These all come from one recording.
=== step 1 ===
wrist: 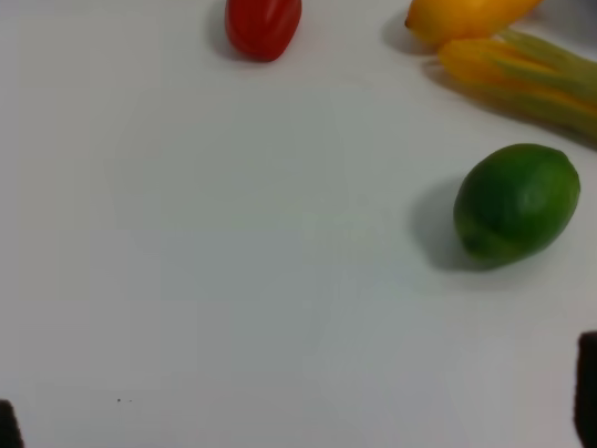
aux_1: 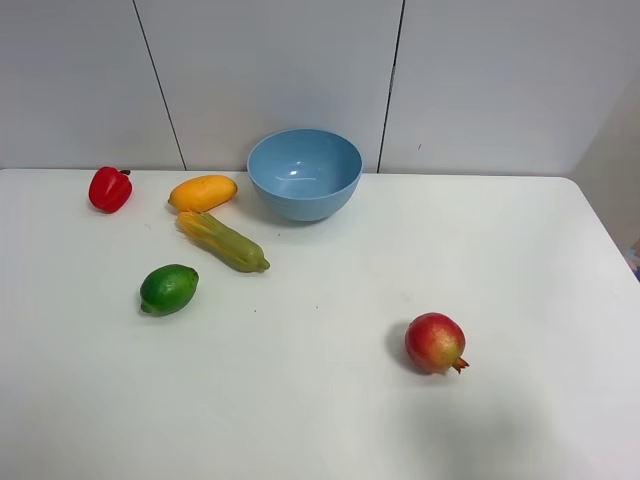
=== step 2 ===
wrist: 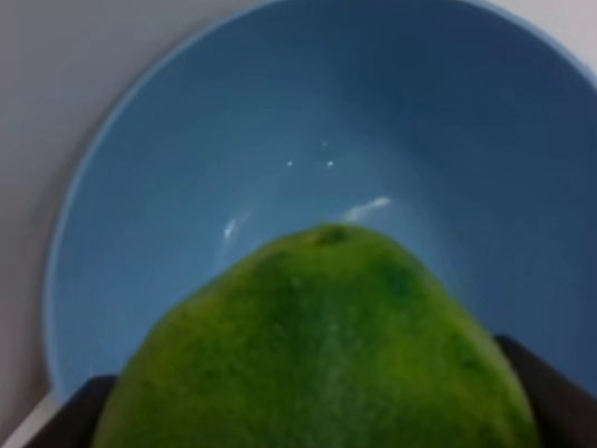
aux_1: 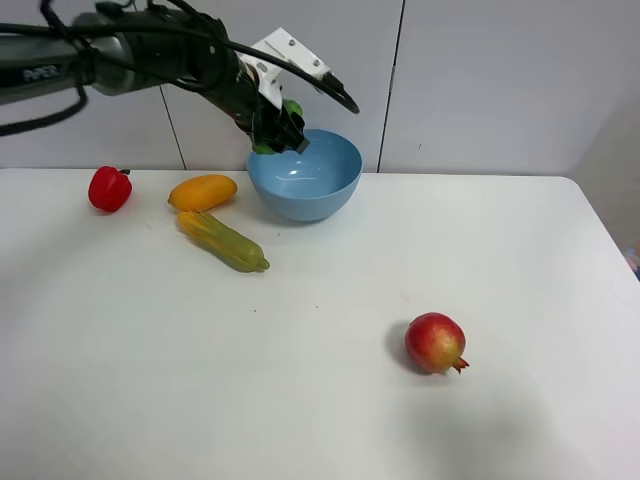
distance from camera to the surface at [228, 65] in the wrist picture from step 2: 11 inches
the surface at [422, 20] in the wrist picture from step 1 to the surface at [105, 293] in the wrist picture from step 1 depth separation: 4 inches
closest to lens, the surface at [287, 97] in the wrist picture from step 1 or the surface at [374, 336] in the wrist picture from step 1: the surface at [374, 336] in the wrist picture from step 1
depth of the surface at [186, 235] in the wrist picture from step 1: 18 inches
